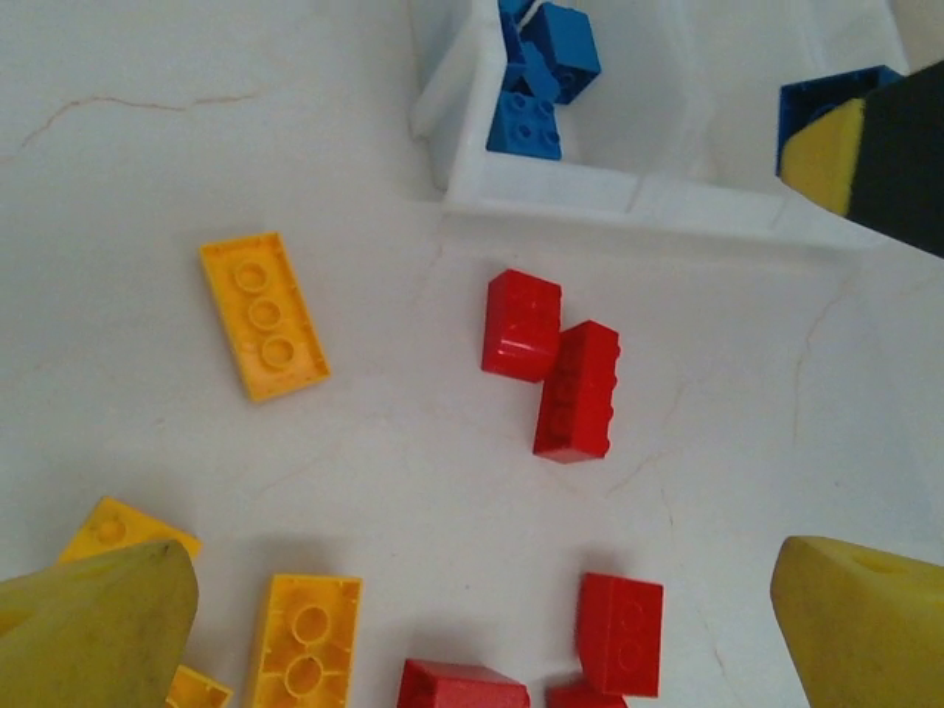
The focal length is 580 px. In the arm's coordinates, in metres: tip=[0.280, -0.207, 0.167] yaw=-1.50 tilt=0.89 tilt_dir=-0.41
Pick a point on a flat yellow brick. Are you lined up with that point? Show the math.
Flat yellow brick: at (266, 314)
Going straight down, the gripper lands at: (288, 553)
Offset right in the image: about -0.019 m
Offset up in the image: about 0.091 m
Image right, in the arm's axes = (cos(yaw), sin(yaw)) = (cos(-1.50), sin(-1.50)) = (0.071, -0.997)
Image up, in the arm's axes = (-sin(yaw), cos(yaw)) = (0.997, 0.071)
Move = offset right * image right + offset up * image up = -0.019 * (0.071, -0.997) + 0.091 * (0.997, 0.071) = (0.089, 0.025) m
Goal = tip + move = (0.280, -0.207) + (0.089, 0.025) = (0.369, -0.182) m
Length of the move = sqrt(0.089^2 + 0.025^2) = 0.092 m
Lined up (within 0.02 m)? 0.092 >= 0.02, so no
